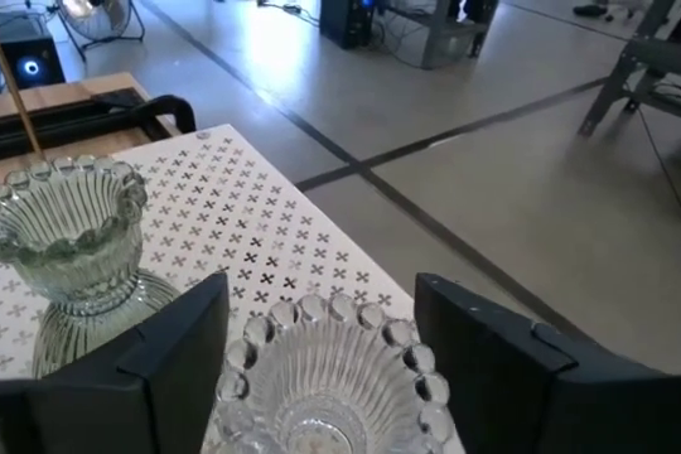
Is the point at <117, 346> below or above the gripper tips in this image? below
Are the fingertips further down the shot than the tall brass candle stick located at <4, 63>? yes
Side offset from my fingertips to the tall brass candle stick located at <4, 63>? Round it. left: 10 inches
